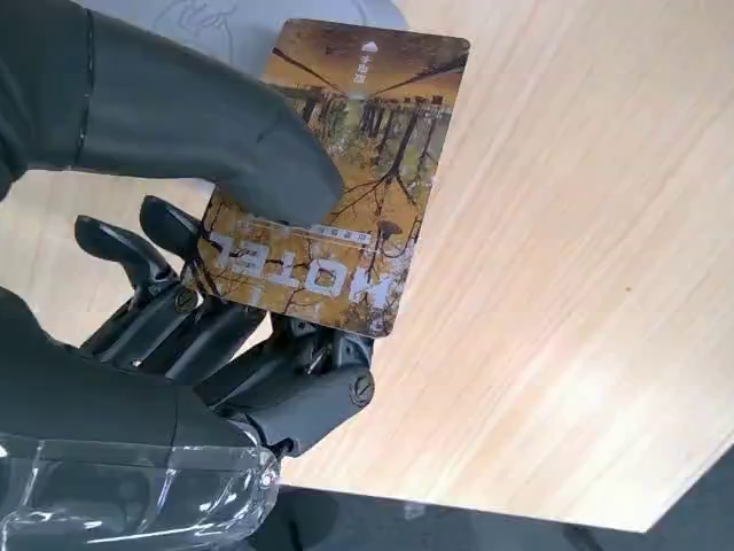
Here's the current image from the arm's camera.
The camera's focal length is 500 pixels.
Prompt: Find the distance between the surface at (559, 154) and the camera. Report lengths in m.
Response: approx. 0.260 m

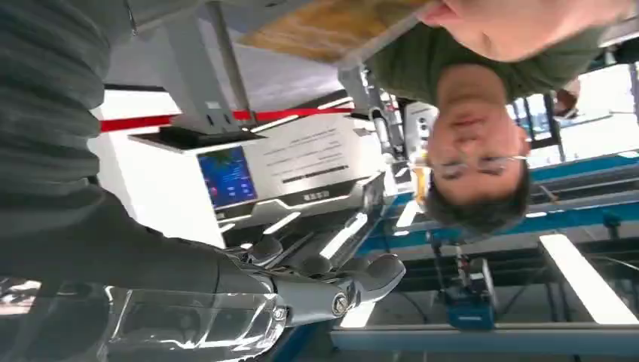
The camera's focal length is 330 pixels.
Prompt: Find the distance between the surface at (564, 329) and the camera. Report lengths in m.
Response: approx. 1.834 m

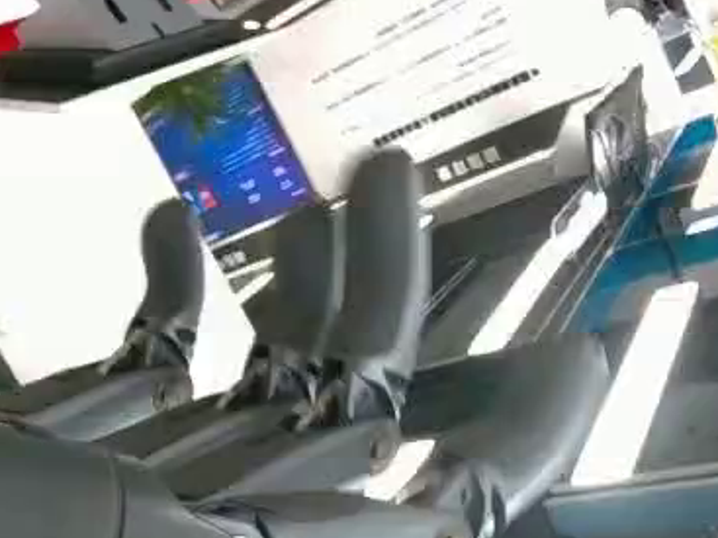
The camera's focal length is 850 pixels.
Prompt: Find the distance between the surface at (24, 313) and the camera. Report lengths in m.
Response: approx. 3.232 m

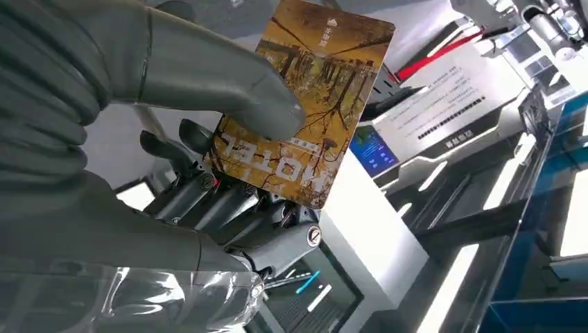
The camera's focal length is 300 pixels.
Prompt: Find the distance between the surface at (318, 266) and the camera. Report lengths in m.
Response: approx. 3.889 m

